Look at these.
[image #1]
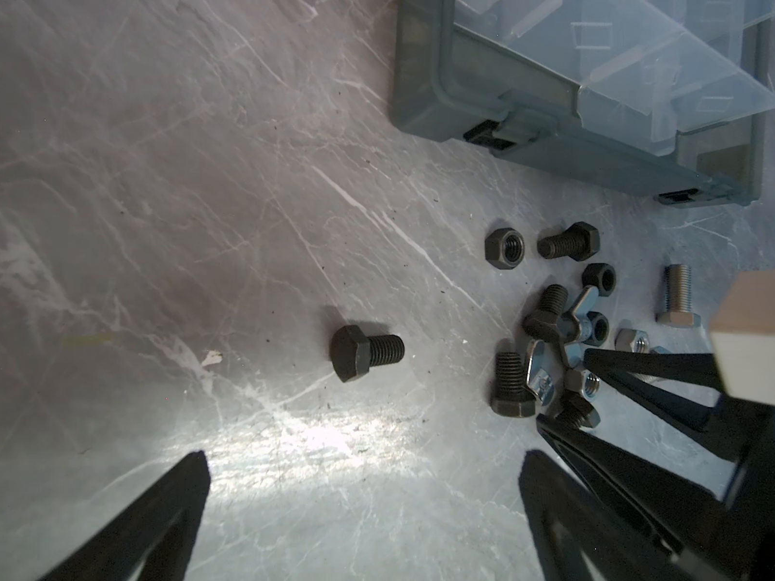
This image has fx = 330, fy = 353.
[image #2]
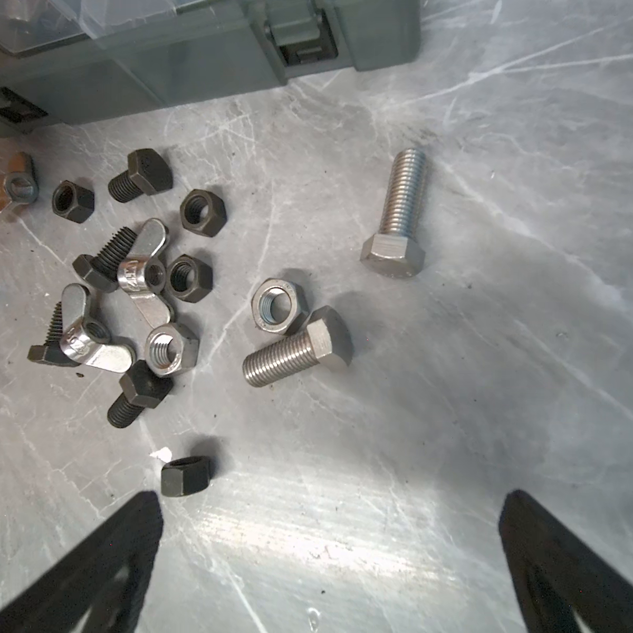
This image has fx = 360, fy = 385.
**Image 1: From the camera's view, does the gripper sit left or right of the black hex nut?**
left

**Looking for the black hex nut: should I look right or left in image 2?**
left

